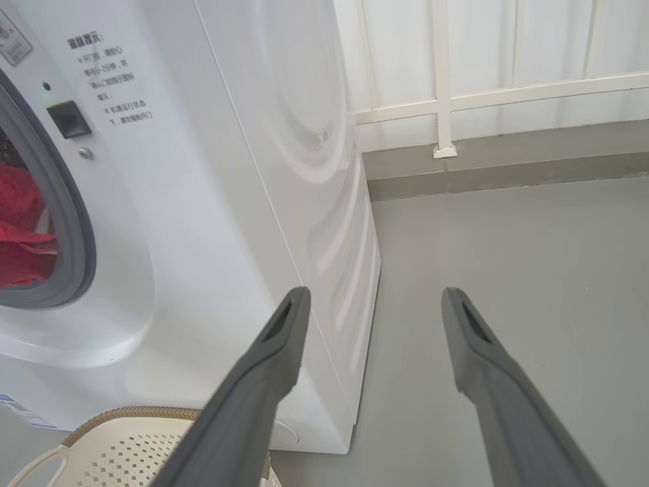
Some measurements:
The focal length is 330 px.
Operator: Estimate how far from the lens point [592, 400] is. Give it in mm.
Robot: Estimated at 410 millimeters.
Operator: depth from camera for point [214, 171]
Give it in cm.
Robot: 22.3 centimeters from the camera.
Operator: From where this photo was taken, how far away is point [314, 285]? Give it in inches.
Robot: Maybe 14.2 inches.
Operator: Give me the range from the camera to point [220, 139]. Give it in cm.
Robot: Its depth is about 23.0 centimeters.
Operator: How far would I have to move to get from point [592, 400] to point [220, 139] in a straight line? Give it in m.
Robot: About 0.565 meters.
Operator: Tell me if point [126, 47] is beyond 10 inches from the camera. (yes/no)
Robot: no
